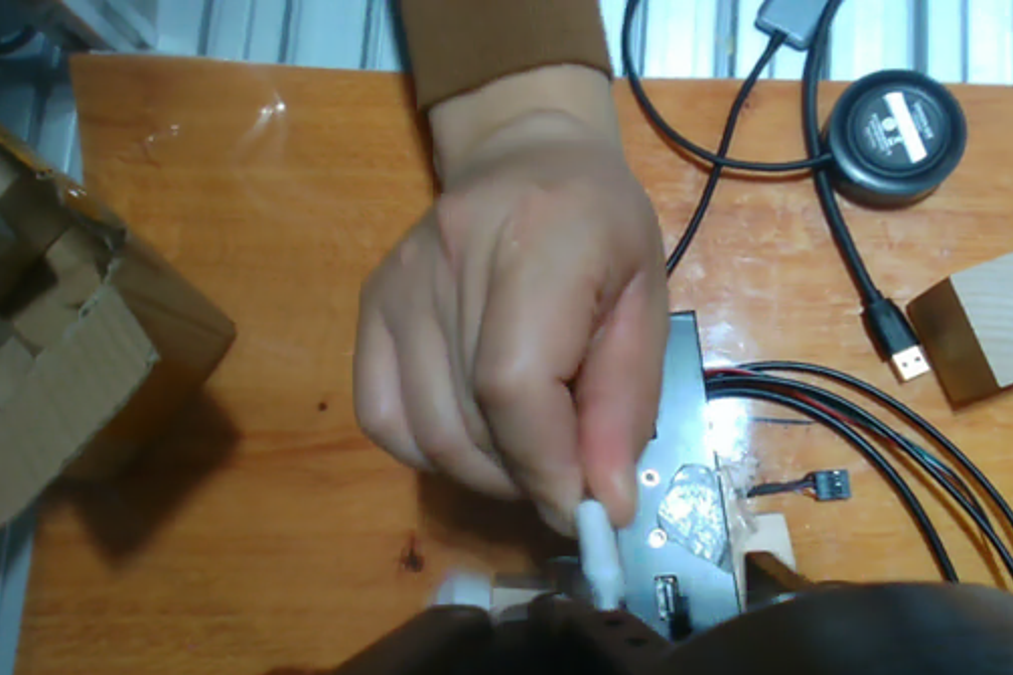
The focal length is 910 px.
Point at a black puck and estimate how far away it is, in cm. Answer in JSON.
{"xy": [897, 123], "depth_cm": 41.3}
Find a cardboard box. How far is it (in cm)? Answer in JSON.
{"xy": [105, 353], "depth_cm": 32.8}
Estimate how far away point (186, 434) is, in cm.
45.1
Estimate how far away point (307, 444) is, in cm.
44.3
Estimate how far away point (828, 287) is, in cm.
42.6
